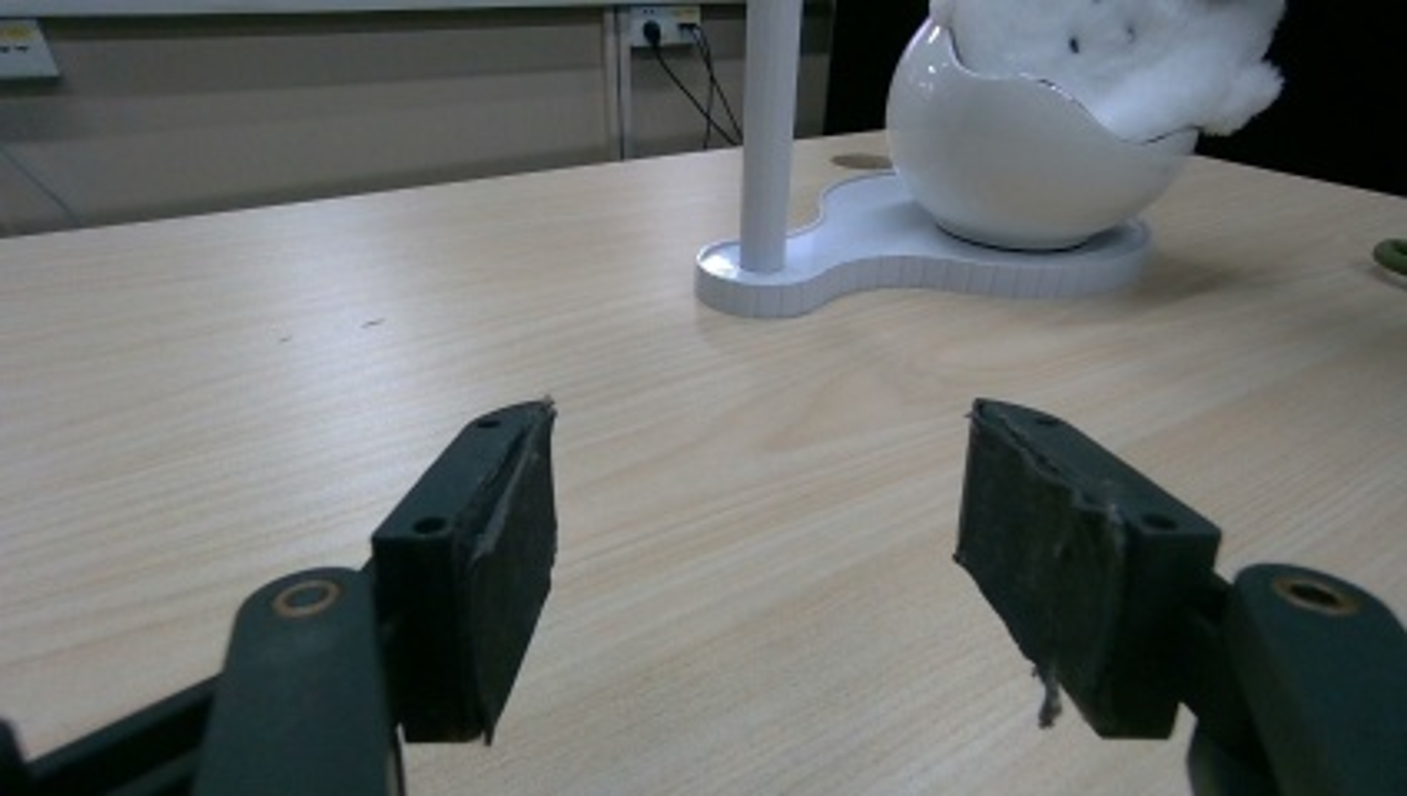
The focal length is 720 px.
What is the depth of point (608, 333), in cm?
28.6
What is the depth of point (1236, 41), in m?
0.294
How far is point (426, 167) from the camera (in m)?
1.406
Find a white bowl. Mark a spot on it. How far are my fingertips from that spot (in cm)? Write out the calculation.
Where the fingertips would meet: at (764, 445), depth: about 11.4 cm
White bowl: at (1013, 167), depth: about 29.5 cm
Ahead = object depth - fingertip depth = 29.5 - 11.4 = 18.1 cm
Right of the fingertips: about 11.8 cm
Down from the fingertips: about -10.3 cm
Distance = sqrt(ahead^2 + right^2 + down^2) = sqrt(18.1^2 + 11.8^2 + (-10.3)^2) = 23.9 cm
